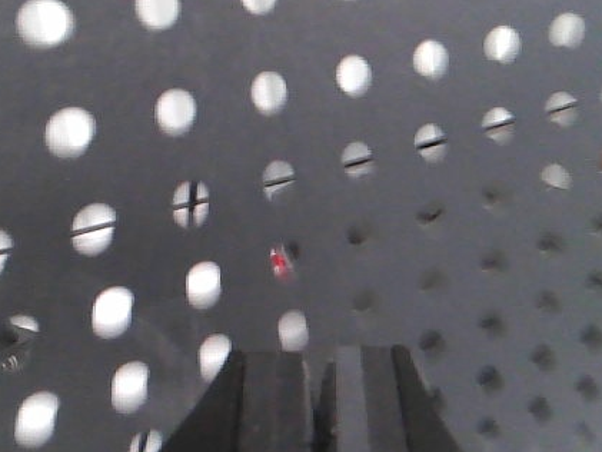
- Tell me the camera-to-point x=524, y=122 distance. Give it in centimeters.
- 14.6 cm
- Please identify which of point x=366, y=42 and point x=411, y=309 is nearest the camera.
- point x=366, y=42
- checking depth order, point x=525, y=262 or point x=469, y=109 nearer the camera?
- point x=469, y=109
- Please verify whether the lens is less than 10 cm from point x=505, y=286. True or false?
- false
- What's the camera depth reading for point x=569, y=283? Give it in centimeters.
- 17.2 cm
